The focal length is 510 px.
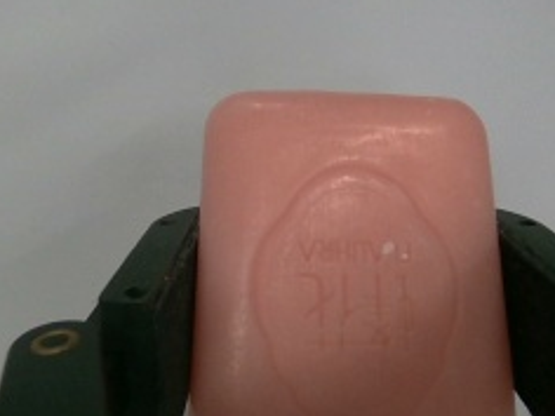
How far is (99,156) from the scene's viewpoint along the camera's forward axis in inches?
5.73

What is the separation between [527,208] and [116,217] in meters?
0.116

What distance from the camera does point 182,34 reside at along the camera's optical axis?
16.2cm

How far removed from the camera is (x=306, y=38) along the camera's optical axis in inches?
6.45

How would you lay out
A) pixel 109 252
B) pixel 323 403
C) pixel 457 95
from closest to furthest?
pixel 323 403
pixel 109 252
pixel 457 95

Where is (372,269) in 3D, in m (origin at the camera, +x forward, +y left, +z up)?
(0.072, -0.014, -0.009)

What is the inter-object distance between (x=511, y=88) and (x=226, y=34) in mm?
92

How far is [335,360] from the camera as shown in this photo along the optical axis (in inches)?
2.74

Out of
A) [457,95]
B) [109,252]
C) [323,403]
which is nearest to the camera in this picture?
[323,403]

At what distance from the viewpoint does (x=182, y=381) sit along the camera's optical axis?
7.5cm

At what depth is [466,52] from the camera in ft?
0.540

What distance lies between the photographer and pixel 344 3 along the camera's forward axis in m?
0.170

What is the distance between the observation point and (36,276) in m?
0.132

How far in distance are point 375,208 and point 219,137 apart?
0.084 ft

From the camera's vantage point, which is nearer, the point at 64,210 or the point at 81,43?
the point at 64,210

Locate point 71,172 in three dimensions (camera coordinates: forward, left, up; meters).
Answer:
(0.143, 0.057, 0.010)

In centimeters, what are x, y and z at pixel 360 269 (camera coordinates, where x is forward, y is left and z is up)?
(7.2, -1.2, -0.9)

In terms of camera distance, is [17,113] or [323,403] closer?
[323,403]

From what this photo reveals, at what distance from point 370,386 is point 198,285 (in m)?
0.029

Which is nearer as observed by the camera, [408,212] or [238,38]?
[408,212]

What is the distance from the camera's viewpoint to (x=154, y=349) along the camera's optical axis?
0.217ft

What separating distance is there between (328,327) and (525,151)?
112 millimetres

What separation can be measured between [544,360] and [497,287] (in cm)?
1.2
